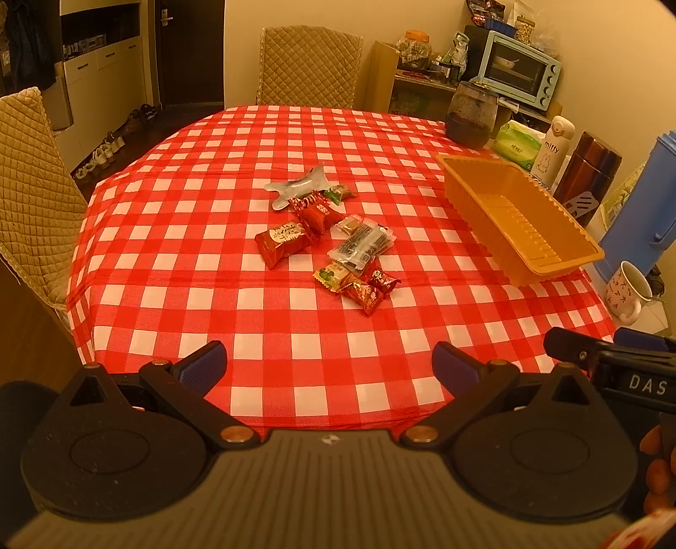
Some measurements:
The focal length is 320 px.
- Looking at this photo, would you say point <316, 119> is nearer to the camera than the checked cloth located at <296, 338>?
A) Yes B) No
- B) No
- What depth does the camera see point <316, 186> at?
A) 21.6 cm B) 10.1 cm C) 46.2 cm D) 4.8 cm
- C) 46.2 cm
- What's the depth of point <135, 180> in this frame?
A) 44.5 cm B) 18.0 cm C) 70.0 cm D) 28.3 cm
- A) 44.5 cm
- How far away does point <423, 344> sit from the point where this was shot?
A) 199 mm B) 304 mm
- B) 304 mm
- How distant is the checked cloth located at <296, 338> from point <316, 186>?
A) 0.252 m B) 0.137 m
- A) 0.252 m
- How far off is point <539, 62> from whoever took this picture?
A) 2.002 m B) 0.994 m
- B) 0.994 m
